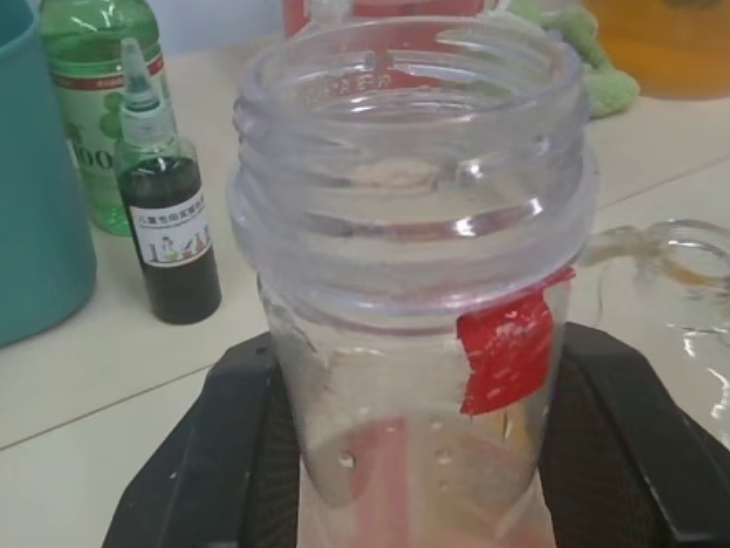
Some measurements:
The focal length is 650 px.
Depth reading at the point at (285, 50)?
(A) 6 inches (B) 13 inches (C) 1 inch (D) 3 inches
D
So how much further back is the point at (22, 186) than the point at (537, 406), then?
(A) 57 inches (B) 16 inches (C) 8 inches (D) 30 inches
C
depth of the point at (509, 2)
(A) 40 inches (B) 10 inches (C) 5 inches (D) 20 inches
D
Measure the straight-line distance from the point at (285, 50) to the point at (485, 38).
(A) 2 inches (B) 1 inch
B
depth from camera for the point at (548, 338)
3 inches.
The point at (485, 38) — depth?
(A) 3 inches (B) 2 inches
A
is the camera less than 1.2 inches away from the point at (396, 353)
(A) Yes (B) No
B
